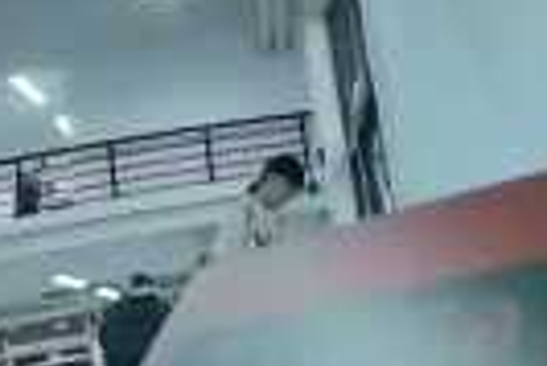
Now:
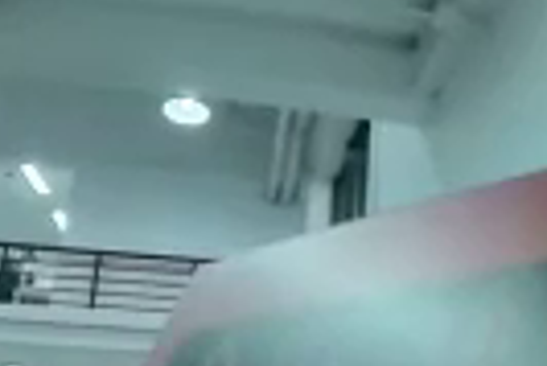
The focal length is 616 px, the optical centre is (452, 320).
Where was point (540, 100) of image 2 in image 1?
out of view
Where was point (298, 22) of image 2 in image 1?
out of view
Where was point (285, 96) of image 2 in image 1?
out of view
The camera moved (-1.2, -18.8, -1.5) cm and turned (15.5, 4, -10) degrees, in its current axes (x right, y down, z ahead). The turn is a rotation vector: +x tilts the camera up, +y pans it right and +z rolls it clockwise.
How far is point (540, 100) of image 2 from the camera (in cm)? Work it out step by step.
In image 1: out of view, so can't triangulate
Depth ≈ 159.5 cm
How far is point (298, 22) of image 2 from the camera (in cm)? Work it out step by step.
In image 1: out of view, so can't triangulate
Depth ≈ 234.5 cm
